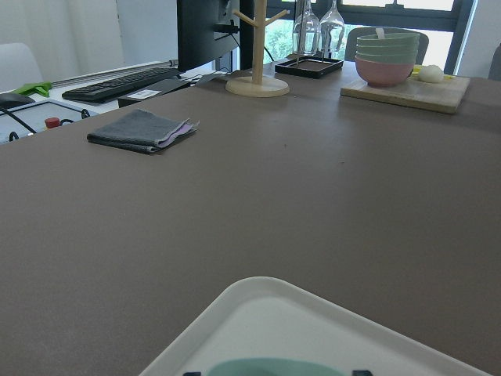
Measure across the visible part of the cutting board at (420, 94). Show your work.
Real size: about 26.5 cm
Opposite edges: (341, 94), (463, 94)
Size in pixels = 463 - 341 = 122 px
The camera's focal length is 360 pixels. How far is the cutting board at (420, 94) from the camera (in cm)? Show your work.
Depth = focal length * real size / size in pixels = 360 * 26.5 / 122 = 78.2 cm
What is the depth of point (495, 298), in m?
0.29
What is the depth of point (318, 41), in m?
1.09
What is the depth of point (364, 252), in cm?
33.2
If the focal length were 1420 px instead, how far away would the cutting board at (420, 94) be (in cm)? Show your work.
Depth = focal length * real size / size in pixels = 1420 * 26.5 / 122 = 308.4 cm
